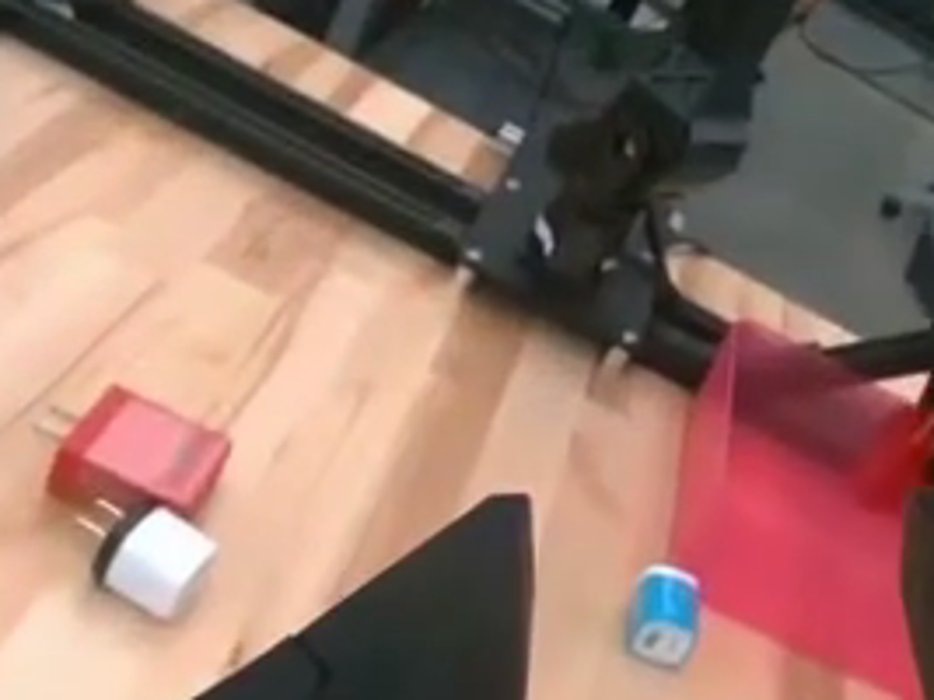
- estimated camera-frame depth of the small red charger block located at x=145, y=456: 45.6 centimetres
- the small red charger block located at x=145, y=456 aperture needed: 5.8 centimetres
